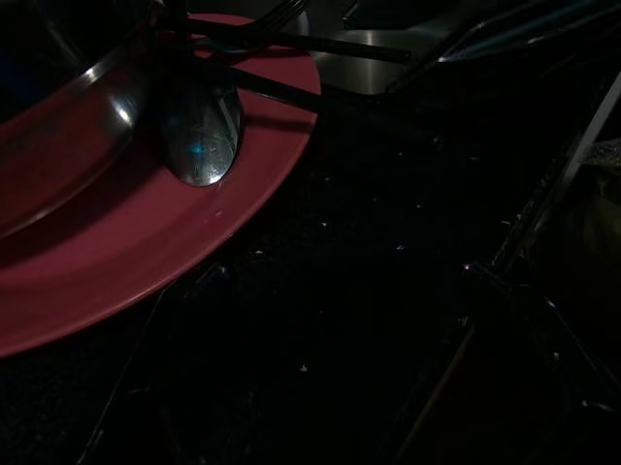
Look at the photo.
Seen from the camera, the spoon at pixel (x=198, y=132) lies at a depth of 6.5 in.
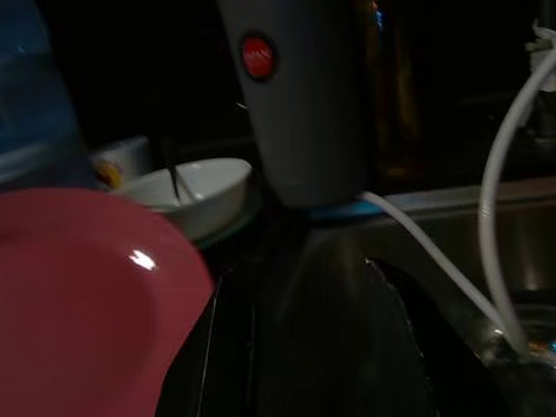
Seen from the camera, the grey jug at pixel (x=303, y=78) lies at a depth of 17.7 in.
